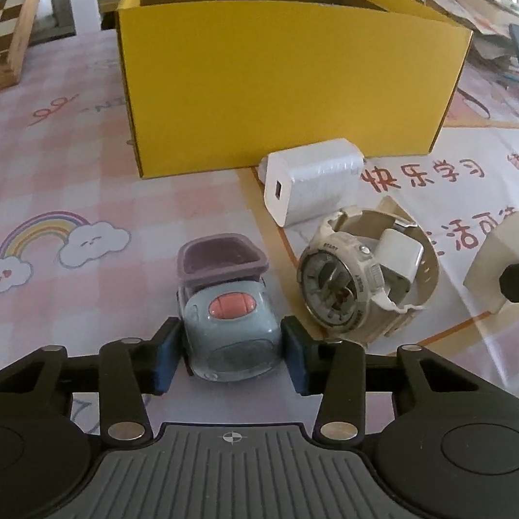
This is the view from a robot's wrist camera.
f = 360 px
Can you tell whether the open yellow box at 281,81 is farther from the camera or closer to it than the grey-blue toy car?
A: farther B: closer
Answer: A
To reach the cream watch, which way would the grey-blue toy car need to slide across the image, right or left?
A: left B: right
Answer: B
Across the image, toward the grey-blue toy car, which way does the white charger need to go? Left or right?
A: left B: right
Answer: A
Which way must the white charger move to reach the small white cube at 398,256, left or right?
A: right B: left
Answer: A
